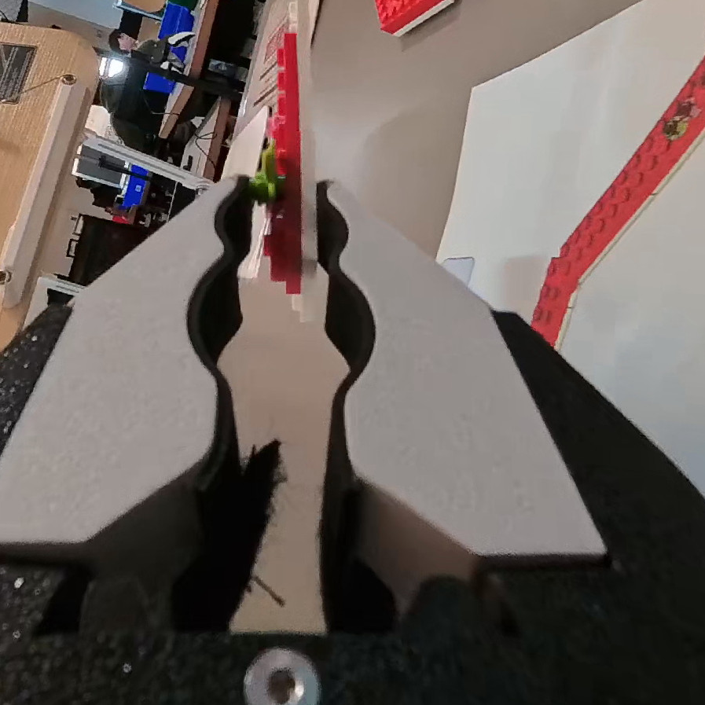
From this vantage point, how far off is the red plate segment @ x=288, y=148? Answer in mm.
133 millimeters.
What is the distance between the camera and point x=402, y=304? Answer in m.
0.098 meters.
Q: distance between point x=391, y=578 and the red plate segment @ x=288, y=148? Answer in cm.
9.0 centimeters.
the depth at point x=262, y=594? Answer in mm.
302 millimeters.
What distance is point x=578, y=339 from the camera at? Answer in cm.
15.1 centimeters.
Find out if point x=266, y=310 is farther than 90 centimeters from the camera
No.
